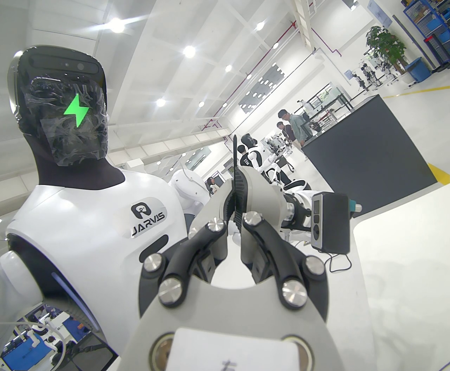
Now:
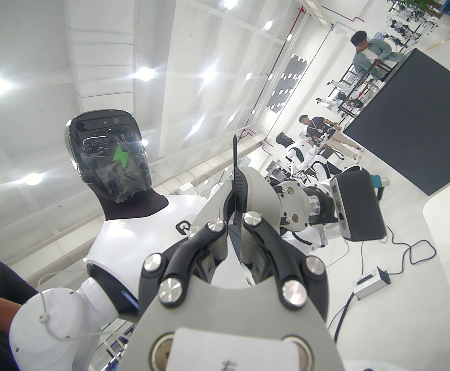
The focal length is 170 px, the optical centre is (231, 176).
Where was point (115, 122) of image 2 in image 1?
[78, 68]
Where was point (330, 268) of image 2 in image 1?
hidden
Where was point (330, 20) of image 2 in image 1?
[314, 44]
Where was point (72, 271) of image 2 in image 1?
out of view
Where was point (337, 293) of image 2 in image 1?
hidden
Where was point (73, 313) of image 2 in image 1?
out of view
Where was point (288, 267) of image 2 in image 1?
on the gripper
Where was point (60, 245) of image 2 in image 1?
out of view
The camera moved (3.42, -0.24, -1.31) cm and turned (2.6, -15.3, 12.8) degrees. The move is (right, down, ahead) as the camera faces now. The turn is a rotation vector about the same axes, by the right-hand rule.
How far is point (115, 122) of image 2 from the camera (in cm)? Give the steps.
Same point in image 1: (78, 68)
Lens distortion: too large to triangulate
Estimated depth ≈ 38.9 cm
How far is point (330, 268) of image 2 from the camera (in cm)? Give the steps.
Same point in image 1: hidden, so can't triangulate
Estimated depth ≈ 186.0 cm
